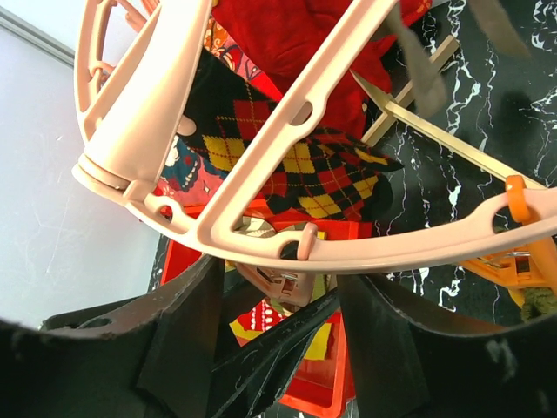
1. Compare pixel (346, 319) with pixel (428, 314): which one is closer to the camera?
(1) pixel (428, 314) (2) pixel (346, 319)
(1) pixel (428, 314)
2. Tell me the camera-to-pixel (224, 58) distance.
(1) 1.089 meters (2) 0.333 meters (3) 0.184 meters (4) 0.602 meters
(4) 0.602 meters
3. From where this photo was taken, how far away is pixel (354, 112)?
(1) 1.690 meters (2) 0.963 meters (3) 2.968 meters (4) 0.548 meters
(4) 0.548 meters
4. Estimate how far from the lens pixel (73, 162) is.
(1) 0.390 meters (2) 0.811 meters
(2) 0.811 meters
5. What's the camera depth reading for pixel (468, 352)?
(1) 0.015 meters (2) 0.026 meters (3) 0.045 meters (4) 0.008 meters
(3) 0.045 meters
